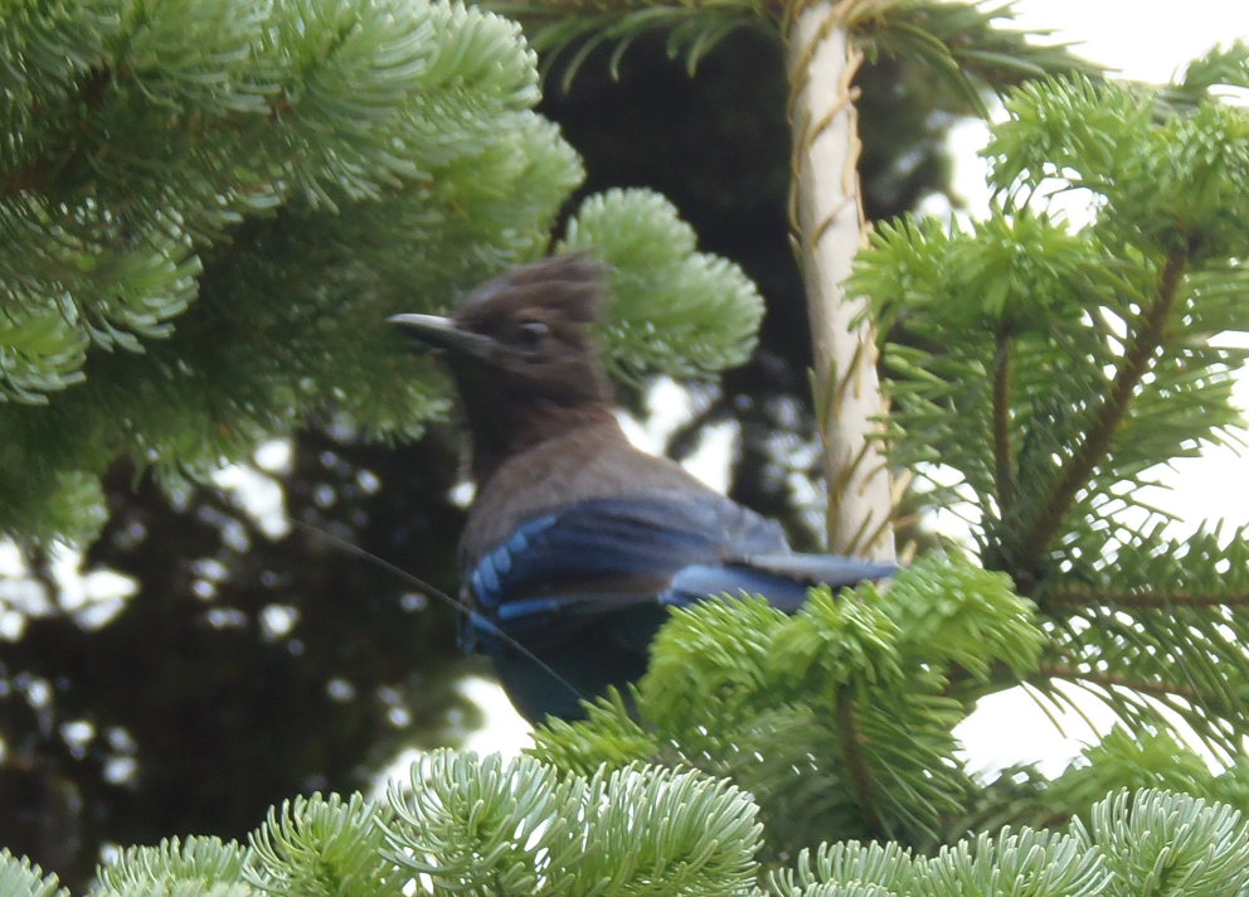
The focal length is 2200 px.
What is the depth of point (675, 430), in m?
1.055
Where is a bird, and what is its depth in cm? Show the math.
Pixel: (584, 503)
Endpoints: (479, 287), (645, 669)
Apparent span = √((645 − 479)² + (669 − 287)²) = 417 px
Actual span ≈ 14.0 cm
Distance from the camera = focal length × actual span ÷ apparent span = 2200 × 14.0 ÷ 417 = 73.9 cm
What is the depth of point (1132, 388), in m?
0.569
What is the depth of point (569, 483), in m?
0.753
